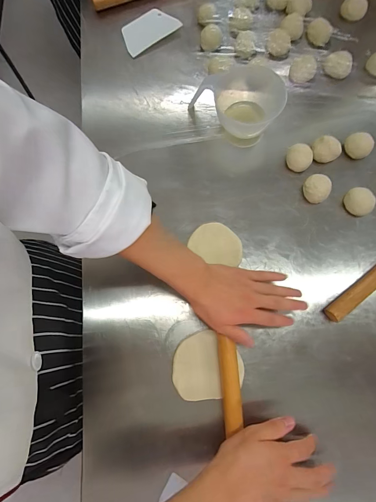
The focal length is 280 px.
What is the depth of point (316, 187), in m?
0.478
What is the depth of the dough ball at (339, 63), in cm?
55.4
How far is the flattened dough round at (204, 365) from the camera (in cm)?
43.6
